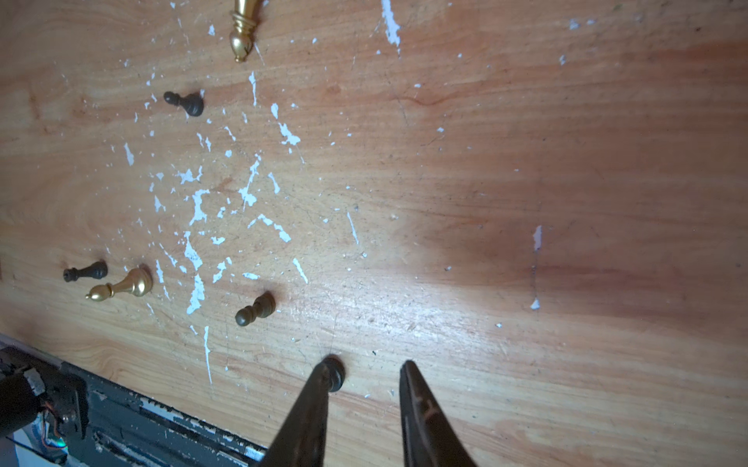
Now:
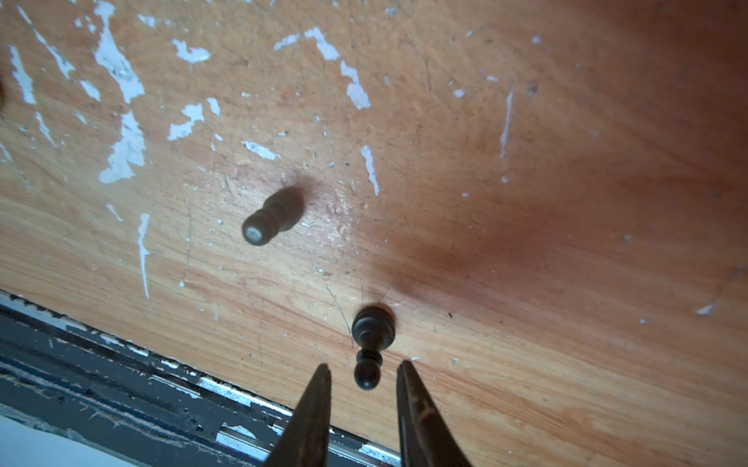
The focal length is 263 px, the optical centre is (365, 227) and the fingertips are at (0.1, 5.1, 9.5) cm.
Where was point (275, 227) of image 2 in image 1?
[252, 314]
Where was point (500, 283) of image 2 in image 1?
[393, 320]
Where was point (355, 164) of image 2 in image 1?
[292, 269]
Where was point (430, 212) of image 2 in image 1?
[336, 285]
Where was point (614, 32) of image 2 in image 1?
[378, 172]
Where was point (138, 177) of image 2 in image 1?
[202, 306]
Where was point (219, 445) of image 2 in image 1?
out of view
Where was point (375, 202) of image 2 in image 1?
[308, 287]
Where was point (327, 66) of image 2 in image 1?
[269, 228]
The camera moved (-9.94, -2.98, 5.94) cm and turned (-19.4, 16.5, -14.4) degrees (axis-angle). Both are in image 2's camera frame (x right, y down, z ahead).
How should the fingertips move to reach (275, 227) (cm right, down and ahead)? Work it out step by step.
In image 1: (252, 314)
Lens distortion: small
With the camera's turn undone = (252, 314) rotated by (19.4, -16.5, 14.4) degrees = (143, 184)
Parallax in x = 143 - 275 = -132 px
Pixels from centre = 143 - 365 = -222 px
Depth = (focal length * move right - pixels from centre * move ahead) / parallax = (263 * (-9.94) - (-222) * 5.94) / (-132) = (-2614.22 - (-1318.68)) / (-132) = -1295.54 / (-132) = 9.8 cm
Right of the camera = (x - centre x) * depth / focal length = (275 - 365) * 9.8 / 263 = -3.4 cm
Down from the camera = (y - centre y) * depth / focal length = (227 - 227) * 9.8 / 263 = 0.0 cm
From the fingertips = (right, down, depth) - fingertips = (-3.4, 0.0, 9.8) - (0.1, 5.1, 9.5) = (-3.5, -5.1, 0.3) cm
Between the fingers? no
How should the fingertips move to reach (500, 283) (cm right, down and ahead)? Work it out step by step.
In image 1: (393, 320)
Lens distortion: small
With the camera's turn undone = (393, 320) rotated by (19.4, -16.5, 14.4) degrees = (305, 223)
Parallax in x = 305 - 500 = -195 px
Pixels from centre = 305 - 365 = -60 px
Depth = (focal length * move right - pixels from centre * move ahead) / parallax = (263 * (-9.94) - (-60) * 5.94) / (-195) = (-2614.22 - (-356.4)) / (-195) = -2257.82 / (-195) = 11.6 cm
Right of the camera = (x - centre x) * depth / focal length = (500 - 365) * 11.6 / 263 = 6.0 cm
Down from the camera = (y - centre y) * depth / focal length = (283 - 227) * 11.6 / 263 = 2.5 cm
From the fingertips = (right, down, depth) - fingertips = (6.0, 2.5, 11.6) - (0.1, 5.1, 9.5) = (5.9, -2.6, 2.1) cm
Between the fingers? no
